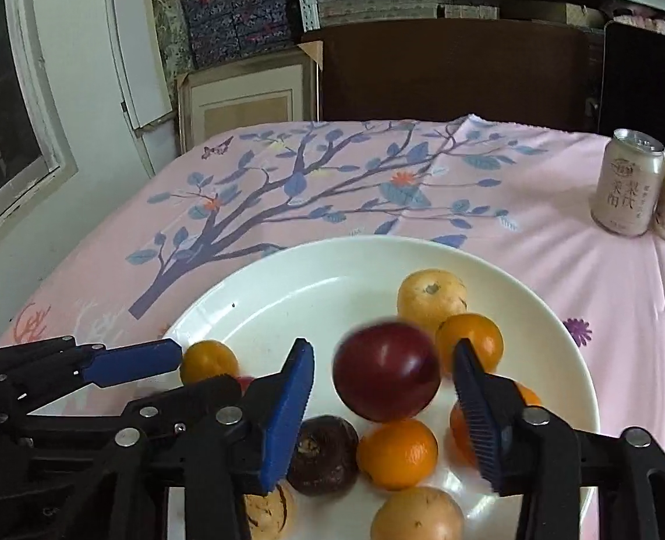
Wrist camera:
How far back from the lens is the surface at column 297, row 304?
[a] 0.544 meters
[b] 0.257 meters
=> b
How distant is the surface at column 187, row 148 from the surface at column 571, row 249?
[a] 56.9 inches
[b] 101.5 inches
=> a
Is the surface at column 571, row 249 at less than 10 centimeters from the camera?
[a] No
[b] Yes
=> a
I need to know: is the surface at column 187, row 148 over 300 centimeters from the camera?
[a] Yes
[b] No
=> b
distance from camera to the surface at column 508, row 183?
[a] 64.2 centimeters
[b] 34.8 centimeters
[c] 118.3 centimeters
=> b
